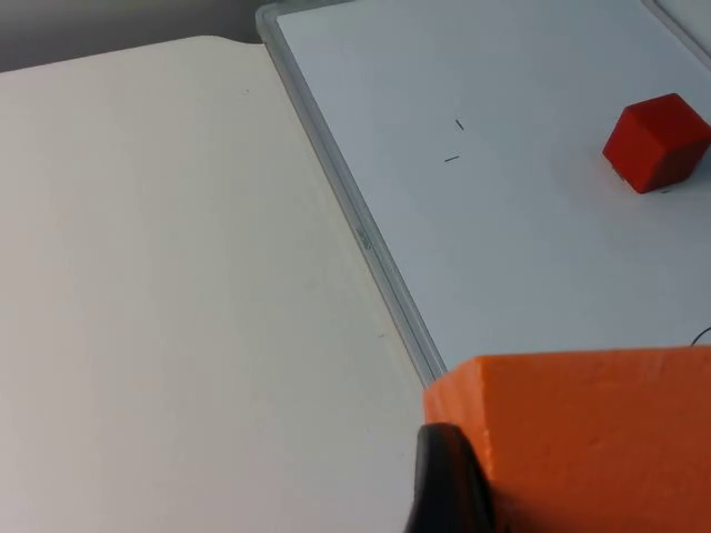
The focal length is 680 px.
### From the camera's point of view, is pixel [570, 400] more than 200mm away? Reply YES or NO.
NO.

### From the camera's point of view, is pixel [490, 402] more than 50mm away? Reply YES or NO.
YES.

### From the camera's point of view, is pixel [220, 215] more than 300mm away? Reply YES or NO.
YES.

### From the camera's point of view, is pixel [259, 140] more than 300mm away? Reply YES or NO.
YES.

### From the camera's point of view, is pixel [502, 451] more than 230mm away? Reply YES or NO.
NO.

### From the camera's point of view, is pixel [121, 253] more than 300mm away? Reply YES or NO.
YES.

